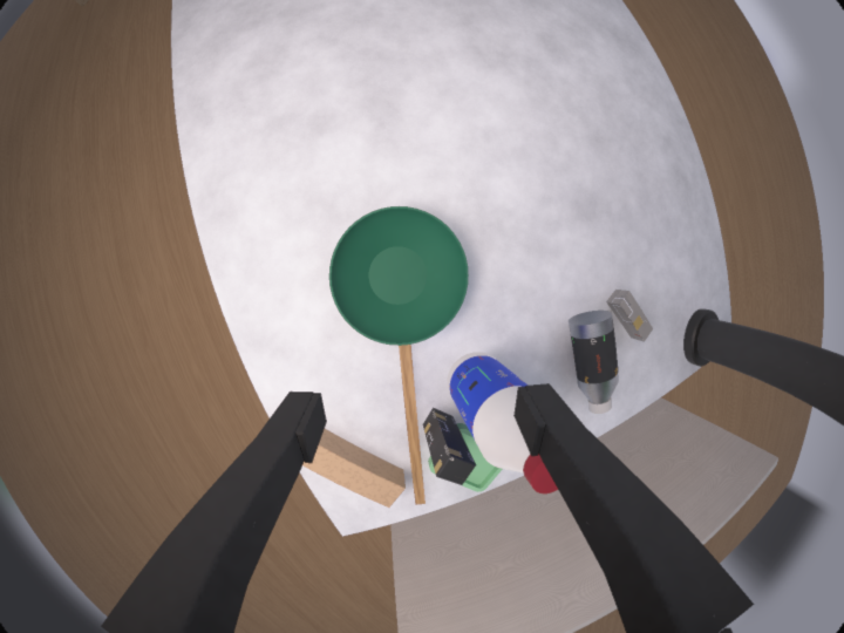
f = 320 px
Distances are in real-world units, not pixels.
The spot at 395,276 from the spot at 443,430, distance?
Approx. 0.156 m
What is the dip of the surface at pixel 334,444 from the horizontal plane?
Approx. 90 deg
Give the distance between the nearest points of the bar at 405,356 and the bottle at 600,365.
Approx. 0.172 m
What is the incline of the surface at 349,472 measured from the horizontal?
Approx. 0 deg
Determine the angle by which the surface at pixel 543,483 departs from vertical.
Approx. 90 deg
